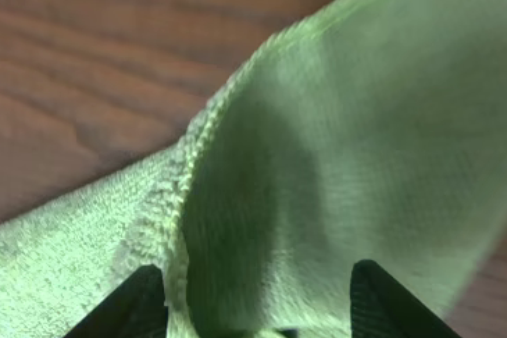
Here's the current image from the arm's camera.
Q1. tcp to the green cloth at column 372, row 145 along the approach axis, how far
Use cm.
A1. Looks like 5.0 cm.

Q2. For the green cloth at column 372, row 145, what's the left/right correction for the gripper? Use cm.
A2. My estimate is 3.7 cm to the right.

